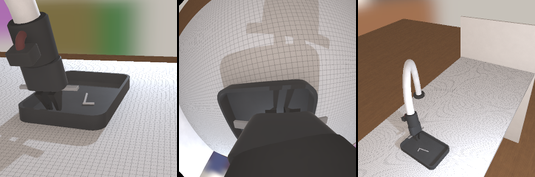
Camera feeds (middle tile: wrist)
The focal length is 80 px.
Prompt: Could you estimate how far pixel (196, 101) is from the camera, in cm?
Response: 18.4 centimetres

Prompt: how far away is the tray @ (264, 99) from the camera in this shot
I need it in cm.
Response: 13.3 centimetres

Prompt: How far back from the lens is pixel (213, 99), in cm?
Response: 16.1 centimetres

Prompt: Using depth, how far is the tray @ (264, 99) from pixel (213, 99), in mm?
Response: 135 millimetres

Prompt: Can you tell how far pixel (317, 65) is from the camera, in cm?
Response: 10.2 centimetres

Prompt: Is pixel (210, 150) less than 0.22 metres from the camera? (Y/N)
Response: N

